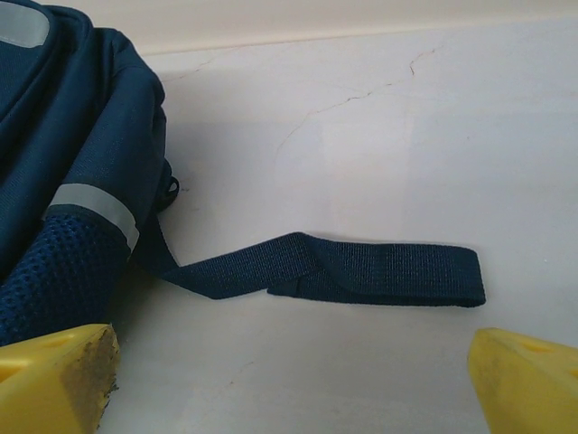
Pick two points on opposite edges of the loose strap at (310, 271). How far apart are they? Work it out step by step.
Actual size ≈ 3.2 cm
Endpoints: (308, 298), (314, 237)
Apparent size = sqrt((314 - 308)^2 + (298 - 237)^2) = 61 px
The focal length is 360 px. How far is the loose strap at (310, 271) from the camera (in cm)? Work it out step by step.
Distance from the camera = focal length * actual size / apparent size = 360 * 3.2 / 61 = 18.9 cm
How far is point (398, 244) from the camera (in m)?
0.176
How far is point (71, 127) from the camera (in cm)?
17.4
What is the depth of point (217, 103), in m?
0.329
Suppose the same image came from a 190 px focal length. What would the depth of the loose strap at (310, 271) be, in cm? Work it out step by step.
Distance from the camera = focal length * actual size / apparent size = 190 * 3.2 / 61 = 10.0 cm
